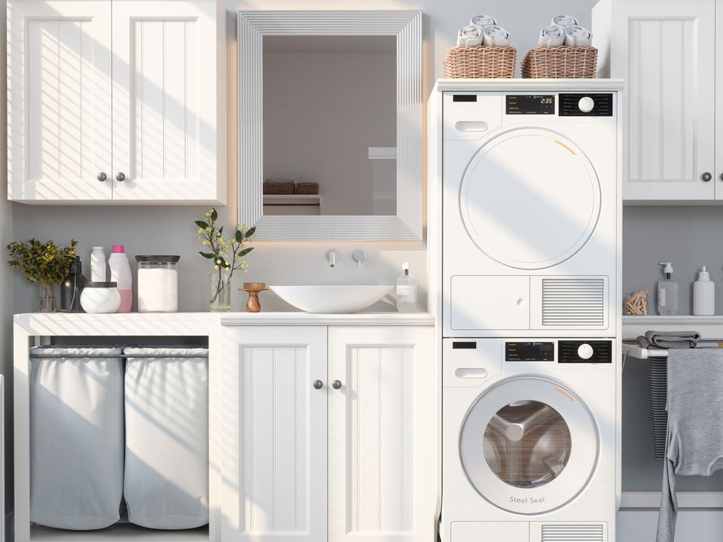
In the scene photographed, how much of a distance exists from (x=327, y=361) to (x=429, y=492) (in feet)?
1.94

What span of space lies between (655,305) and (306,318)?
1462 millimetres

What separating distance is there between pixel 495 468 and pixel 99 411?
1.43 metres

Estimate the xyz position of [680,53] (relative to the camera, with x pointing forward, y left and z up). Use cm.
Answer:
(239, -119, 81)

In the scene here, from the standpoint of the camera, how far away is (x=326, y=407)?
7.40 ft

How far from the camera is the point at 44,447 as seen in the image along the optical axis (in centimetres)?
233

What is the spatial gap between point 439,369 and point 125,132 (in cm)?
145

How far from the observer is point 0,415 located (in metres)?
2.12

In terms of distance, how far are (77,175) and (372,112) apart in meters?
1.18

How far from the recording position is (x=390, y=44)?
2.65 m

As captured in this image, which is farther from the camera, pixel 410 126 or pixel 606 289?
pixel 410 126

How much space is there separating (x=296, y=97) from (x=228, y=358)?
1109mm

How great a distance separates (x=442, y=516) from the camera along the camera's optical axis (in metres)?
2.20

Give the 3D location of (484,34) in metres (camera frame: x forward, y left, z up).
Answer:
(2.25, -0.43, 0.83)

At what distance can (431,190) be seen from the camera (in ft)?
7.80

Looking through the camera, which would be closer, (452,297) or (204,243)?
(452,297)

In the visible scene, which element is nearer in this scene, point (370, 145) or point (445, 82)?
point (445, 82)

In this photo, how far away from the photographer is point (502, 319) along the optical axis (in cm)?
217

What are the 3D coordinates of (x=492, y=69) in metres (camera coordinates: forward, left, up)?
(2.24, -0.46, 0.71)

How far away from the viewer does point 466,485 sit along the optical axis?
7.19 ft

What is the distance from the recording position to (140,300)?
250 centimetres
